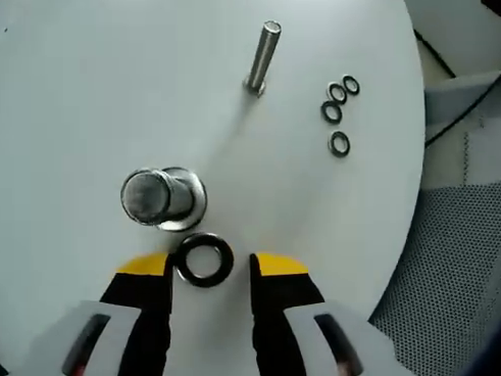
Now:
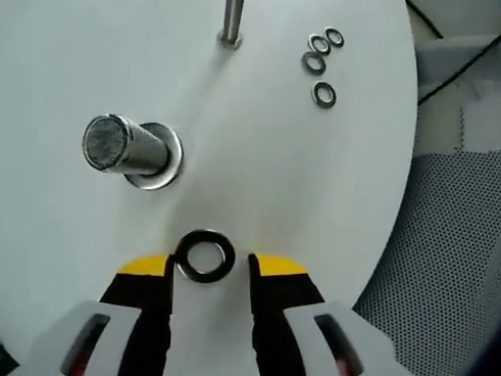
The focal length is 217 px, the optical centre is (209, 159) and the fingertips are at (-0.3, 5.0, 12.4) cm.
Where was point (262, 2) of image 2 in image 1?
[285, 45]
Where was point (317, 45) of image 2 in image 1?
[335, 93]
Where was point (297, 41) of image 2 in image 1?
[317, 88]
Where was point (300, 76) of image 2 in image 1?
[318, 124]
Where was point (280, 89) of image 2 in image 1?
[299, 138]
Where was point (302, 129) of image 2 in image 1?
[318, 177]
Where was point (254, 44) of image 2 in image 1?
[276, 90]
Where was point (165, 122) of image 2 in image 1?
[189, 166]
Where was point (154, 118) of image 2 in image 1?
[179, 161]
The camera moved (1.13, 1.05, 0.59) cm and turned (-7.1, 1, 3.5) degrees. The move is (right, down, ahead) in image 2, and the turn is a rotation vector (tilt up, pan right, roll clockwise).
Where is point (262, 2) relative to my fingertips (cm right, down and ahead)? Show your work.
Match in image 1: (285, 45)
Lens distortion: noticeable, but triangulation still works here
Corrected for the turn = (285, 45) rotated by (7.1, -1, -3.5) degrees = (278, 4)
Disparity in x = 278 − 262 = 16 px
Pixels from centre = 278 − 209 = 69 px
Depth = (focal length × move right − pixels from centre × move ahead) ÷ disparity = (217 × 1.13 − 69 × 0.59) ÷ 16 = (245.21 − 40.71) ÷ 16 = 204.5 ÷ 16 = 12.8 cm
Right of the camera ≈ 4.0 cm
Down from the camera ≈ -11.8 cm
From the fingertips = (right, down, depth) − fingertips = (4.0, -11.8, 12.8) − (-0.3, 5.0, 12.4) = (4.3, -16.8, 0.4) cm
Would closing now pinch that exact spot? no
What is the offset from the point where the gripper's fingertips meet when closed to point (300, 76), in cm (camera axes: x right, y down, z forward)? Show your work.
Match in image 1: (318, 124)
Lens distortion: noticeable, but triangulation still works here
Corrected for the turn = (318, 124) rotated by (7.1, -1, -3.5) degrees = (313, 89)
Disparity in x = 313 − 300 = 13 px
Pixels from centre = 313 − 209 = 104 px
Depth = (focal length × move right − pixels from centre × move ahead) ÷ disparity = (217 × 1.13 − 104 × 0.59) ÷ 13 = (245.21 − 61.36) ÷ 13 = 183.85 ÷ 13 = 14.1 cm
Right of the camera ≈ 6.7 cm
Down from the camera ≈ -6.2 cm
From the fingertips = (right, down, depth) − fingertips = (6.7, -6.2, 14.1) − (-0.3, 5.0, 12.4) = (7.0, -11.2, 1.7) cm
Would closing now pinch that exact spot? no
